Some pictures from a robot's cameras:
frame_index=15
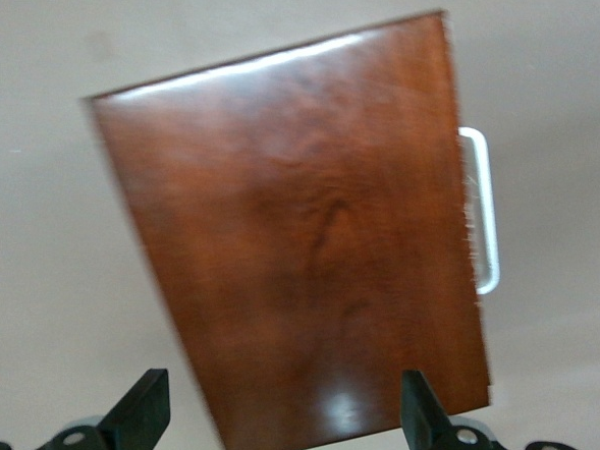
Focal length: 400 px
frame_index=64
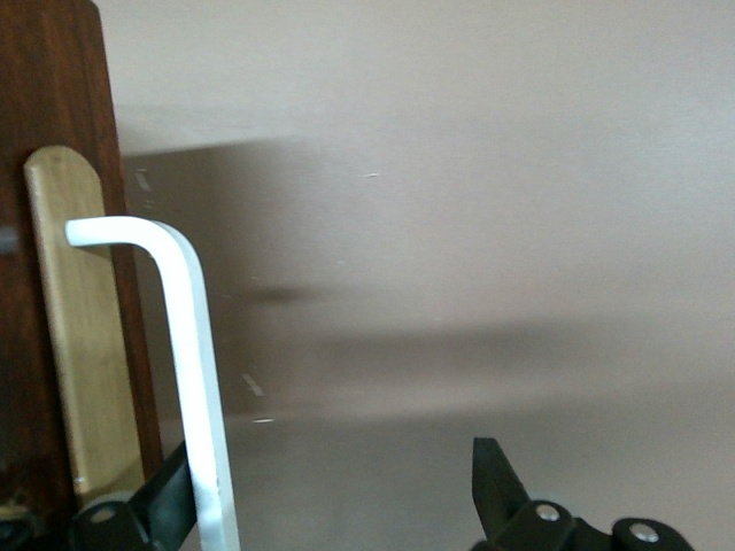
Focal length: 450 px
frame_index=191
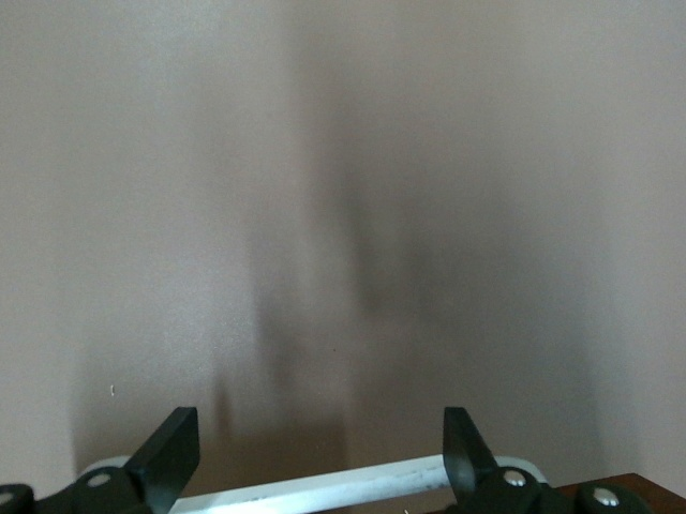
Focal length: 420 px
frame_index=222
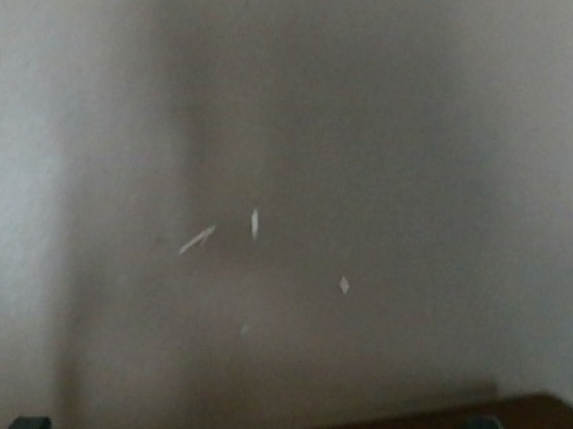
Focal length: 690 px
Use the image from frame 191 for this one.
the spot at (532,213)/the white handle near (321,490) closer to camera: The white handle near (321,490)
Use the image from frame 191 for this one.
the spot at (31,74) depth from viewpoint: 27.4 cm
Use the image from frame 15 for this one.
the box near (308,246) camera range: 30.9 cm
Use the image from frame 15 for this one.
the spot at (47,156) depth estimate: 48.6 cm
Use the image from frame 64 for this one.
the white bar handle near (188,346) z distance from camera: 12.6 cm
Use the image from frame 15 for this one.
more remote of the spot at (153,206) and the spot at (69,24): The spot at (69,24)
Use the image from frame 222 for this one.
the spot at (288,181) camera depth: 28.2 cm
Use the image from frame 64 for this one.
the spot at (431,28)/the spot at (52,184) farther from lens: The spot at (431,28)
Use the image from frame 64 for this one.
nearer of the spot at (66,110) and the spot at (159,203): The spot at (66,110)
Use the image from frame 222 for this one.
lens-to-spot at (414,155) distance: 29.3 cm
